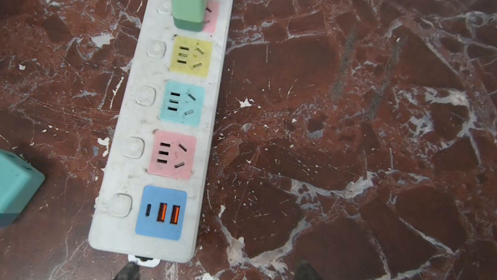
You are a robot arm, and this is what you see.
- If this image were a map with north pointing down, which of the white power strip or the free pink socket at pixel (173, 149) would lie further north?
= the white power strip
- Should the operator aim the camera further left or right to frame the white power strip in the middle?
= left
- If the free pink socket were pushed a little toward the left edge of the frame, would it get farther from the centre?
= yes
- With the camera held level facing south, which way from centre lies the white power strip, east or west?
= east
